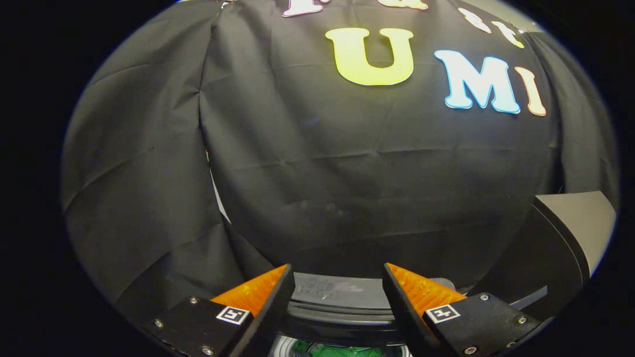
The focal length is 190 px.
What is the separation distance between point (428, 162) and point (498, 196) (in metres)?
0.400

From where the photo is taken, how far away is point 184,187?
49.7 cm

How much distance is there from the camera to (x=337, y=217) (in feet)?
2.236

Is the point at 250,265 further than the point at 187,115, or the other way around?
the point at 250,265

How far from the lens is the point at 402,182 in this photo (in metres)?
0.639

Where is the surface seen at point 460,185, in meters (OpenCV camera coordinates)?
(0.545, 0.023, 0.591)

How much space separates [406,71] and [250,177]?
2.290 ft

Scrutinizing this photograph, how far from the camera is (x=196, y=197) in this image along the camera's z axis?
530mm

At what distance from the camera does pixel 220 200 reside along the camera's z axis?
64.2 centimetres

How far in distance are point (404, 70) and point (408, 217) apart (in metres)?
0.636

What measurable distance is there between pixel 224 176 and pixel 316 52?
1.958ft

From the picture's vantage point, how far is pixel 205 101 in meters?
0.530

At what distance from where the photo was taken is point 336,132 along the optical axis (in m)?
0.625

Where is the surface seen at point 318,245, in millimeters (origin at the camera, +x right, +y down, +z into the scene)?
(-1, 293, 698)

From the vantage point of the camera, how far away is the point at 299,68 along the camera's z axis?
568mm

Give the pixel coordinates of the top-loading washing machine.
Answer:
(337, 299)
